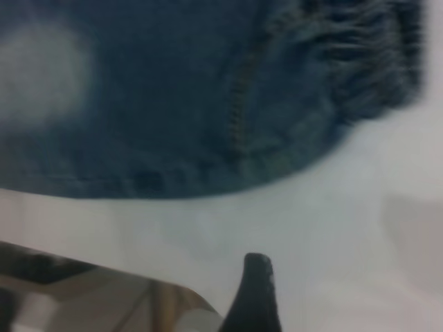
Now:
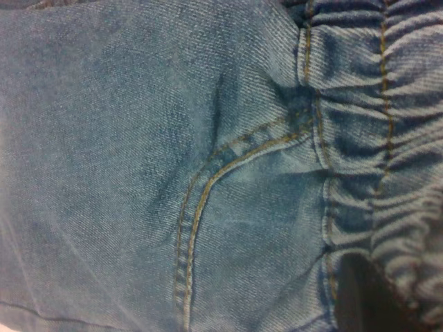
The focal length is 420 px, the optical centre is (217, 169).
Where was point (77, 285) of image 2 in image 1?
[158, 151]
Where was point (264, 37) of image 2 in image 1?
out of view
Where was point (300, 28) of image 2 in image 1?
out of view
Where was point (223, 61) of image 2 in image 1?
out of view
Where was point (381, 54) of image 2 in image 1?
out of view
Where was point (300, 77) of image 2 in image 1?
out of view
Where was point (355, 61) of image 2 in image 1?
out of view
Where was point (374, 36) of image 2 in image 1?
out of view
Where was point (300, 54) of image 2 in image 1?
out of view
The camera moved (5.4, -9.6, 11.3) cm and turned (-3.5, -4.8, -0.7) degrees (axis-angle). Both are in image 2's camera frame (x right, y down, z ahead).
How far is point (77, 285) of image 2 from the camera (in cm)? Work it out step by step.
In image 1: (158, 151)
Lens distortion: small
Without the rotation = (158, 151) rotated by (3.5, 4.8, 0.7) degrees = (194, 125)
Shift in y = 125 - 285 = -160 px
Pixels from centre = 125 - 169 = -44 px
Depth = (focal length * move down - pixels from centre * move ahead) / shift = (420 * (-9.6) - (-44) * 11.3) / (-160) = (-4032 - (-497.2)) / (-160) = -3534.8 / (-160) = 22.1 cm
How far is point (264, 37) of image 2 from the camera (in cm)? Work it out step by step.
In image 1: out of view, so can't triangulate
Depth by eye ≈ 13.8 cm
